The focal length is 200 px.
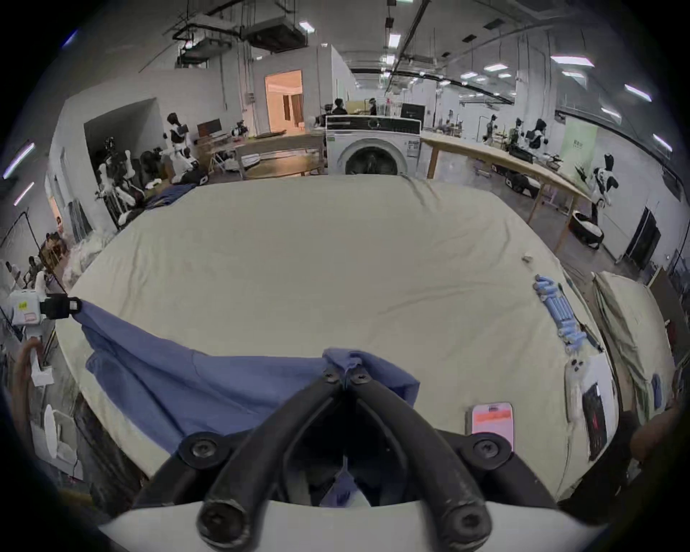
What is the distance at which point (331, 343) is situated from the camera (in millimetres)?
290

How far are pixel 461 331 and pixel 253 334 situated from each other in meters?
0.339

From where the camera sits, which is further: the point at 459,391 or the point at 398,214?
the point at 398,214

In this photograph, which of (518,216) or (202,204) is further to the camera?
(202,204)

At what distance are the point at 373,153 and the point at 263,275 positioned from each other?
1151 millimetres

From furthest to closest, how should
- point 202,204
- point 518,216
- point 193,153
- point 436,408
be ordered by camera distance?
point 193,153 > point 202,204 > point 518,216 > point 436,408

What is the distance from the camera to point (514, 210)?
2113 millimetres

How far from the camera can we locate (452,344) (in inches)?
10.99

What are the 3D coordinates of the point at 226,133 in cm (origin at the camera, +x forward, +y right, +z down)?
(403.3, -318.8, -385.5)

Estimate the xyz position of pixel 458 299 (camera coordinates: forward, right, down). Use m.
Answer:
(0.342, 0.211, 0.043)

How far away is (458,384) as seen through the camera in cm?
23.4

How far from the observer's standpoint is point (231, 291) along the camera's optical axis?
0.362m

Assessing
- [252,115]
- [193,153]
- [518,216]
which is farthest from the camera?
[252,115]

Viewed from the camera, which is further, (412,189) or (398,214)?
(412,189)

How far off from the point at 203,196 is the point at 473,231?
3.776ft

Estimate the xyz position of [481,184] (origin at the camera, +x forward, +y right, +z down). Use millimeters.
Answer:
(2798, 2364, -1593)

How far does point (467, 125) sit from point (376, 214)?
24.525ft

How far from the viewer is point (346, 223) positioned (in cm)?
52.9

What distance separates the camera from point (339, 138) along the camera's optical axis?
1083 millimetres

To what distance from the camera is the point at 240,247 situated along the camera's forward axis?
1.533 ft

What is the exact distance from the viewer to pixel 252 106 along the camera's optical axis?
414.2 centimetres

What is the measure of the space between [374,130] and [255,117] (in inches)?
232.27

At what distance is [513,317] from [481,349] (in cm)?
11.9
